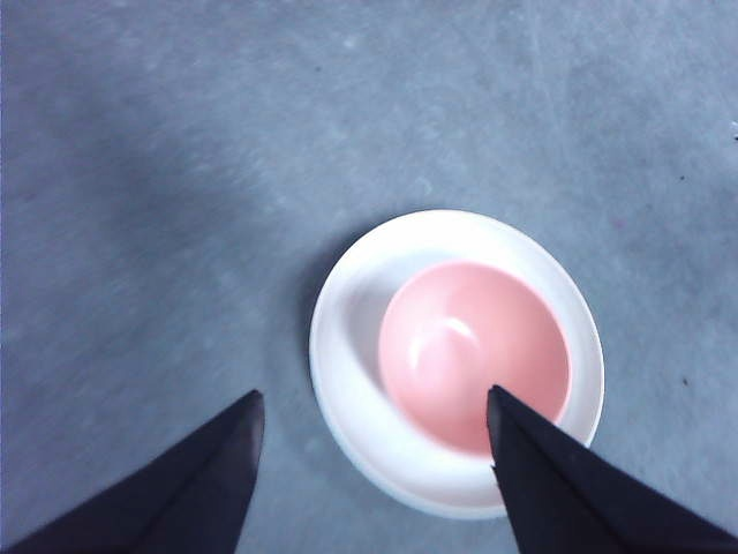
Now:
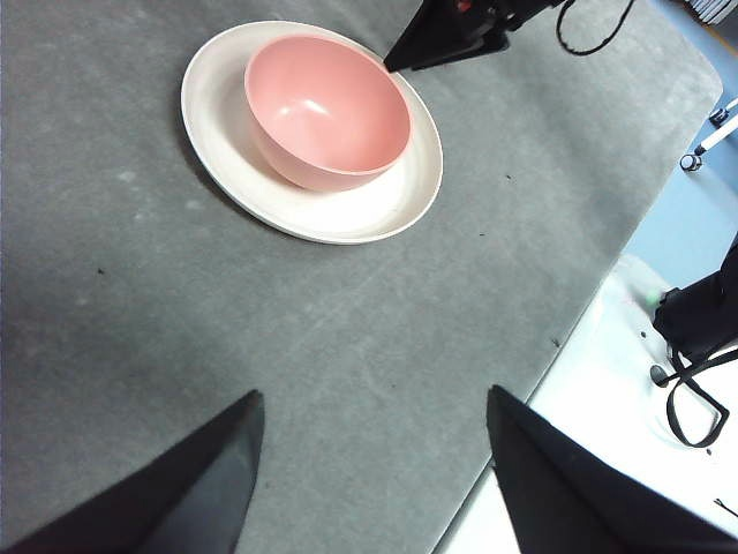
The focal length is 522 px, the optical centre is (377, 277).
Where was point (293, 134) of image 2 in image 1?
[427, 343]
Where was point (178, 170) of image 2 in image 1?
[301, 398]
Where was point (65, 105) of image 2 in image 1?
[199, 325]
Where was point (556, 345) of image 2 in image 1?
out of view
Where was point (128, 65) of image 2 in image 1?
[265, 266]
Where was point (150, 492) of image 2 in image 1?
on the gripper
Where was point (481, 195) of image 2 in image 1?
[645, 410]
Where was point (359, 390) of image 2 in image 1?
out of view
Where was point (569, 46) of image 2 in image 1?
out of view
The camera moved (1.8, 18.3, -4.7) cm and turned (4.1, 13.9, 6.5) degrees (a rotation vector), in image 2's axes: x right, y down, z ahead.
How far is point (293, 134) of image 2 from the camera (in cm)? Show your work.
Same point in image 1: (427, 343)
Lens distortion: small
Corrected for the turn = (427, 343) rotated by (-4.1, -13.9, -6.5) degrees = (309, 383)
Parallax in y = 383 - 134 = 249 px
Pixels from centre = 383 - 277 = 106 px
Depth = (focal length * move down - pixels from centre * move ahead) / parallax = (522 * 18.3 - 106 * (-4.7)) / 249 = (9552.6 - (-498.2)) / 249 = 10050.8 / 249 = 40.4 cm
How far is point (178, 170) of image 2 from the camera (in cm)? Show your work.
Same point in image 1: (301, 398)
Lens distortion: small
Corrected for the turn = (301, 398) rotated by (-4.1, -13.9, -6.5) degrees = (179, 464)
Parallax in y = 464 - 170 = 294 px
Pixels from centre = 464 - 277 = 187 px
Depth = (focal length * move down - pixels from centre * move ahead) / parallax = (522 * 18.3 - 187 * (-4.7)) / 294 = (9552.6 - (-878.9)) / 294 = 10431.5 / 294 = 35.5 cm
